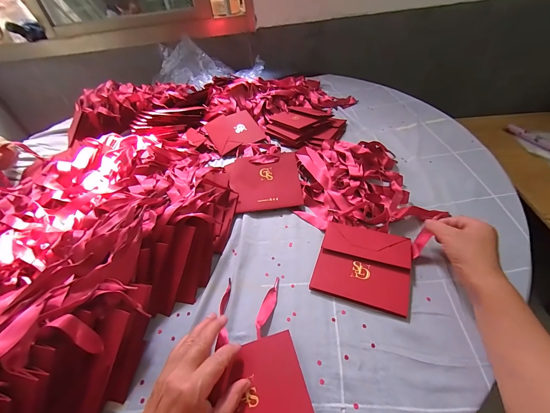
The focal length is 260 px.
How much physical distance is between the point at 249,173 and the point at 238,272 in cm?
23.3

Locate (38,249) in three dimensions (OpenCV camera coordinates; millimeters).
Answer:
(-408, 74, 447)

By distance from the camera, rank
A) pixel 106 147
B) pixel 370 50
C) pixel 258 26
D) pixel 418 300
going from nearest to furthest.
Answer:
pixel 418 300 → pixel 106 147 → pixel 258 26 → pixel 370 50

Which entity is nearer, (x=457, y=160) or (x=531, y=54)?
(x=457, y=160)

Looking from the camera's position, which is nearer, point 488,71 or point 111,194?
point 111,194

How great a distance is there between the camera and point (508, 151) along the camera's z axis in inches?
45.40

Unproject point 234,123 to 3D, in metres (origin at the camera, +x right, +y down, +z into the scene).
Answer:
(-0.122, -0.248, 0.780)

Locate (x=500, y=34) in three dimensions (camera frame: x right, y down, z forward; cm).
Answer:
(105.6, -80.3, 121.0)

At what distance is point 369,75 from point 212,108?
97.0 cm

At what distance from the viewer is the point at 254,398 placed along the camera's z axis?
29.7 centimetres

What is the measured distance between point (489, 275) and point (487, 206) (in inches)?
9.76

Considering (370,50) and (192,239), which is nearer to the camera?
(192,239)

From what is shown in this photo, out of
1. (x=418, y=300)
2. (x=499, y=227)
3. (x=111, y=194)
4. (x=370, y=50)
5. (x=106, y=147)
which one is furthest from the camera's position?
(x=370, y=50)

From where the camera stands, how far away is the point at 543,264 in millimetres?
1190

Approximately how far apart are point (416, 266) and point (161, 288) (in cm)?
40.1

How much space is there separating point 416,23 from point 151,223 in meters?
1.53

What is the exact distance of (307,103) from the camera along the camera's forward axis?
34.13 inches

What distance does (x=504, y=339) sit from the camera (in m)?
0.29

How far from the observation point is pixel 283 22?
1.23 meters

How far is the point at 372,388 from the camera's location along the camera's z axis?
0.31 meters

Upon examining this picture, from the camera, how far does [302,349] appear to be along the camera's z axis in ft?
1.12

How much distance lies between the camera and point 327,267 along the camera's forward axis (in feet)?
1.37

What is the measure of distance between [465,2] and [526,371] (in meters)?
1.55
